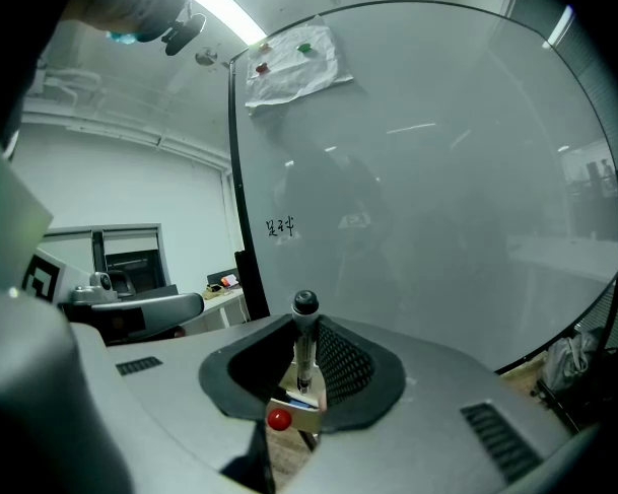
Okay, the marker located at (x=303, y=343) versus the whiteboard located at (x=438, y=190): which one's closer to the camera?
Looks like the marker.
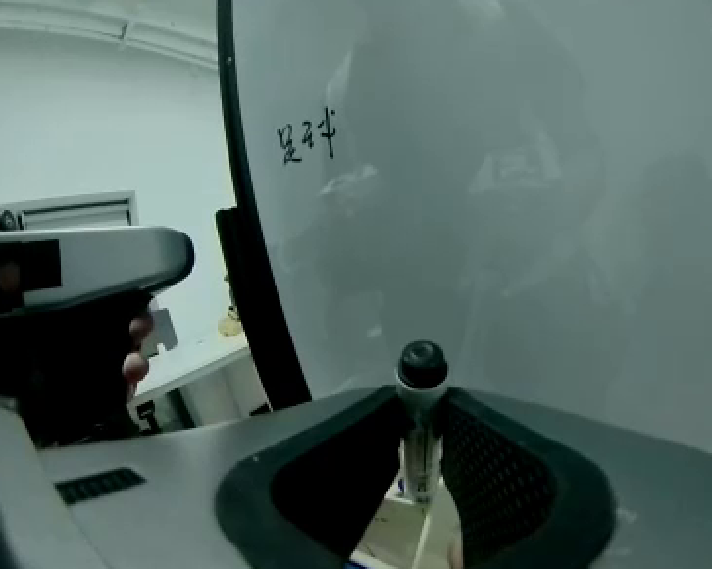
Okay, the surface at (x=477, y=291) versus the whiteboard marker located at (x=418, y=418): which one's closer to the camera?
Looks like the whiteboard marker located at (x=418, y=418).
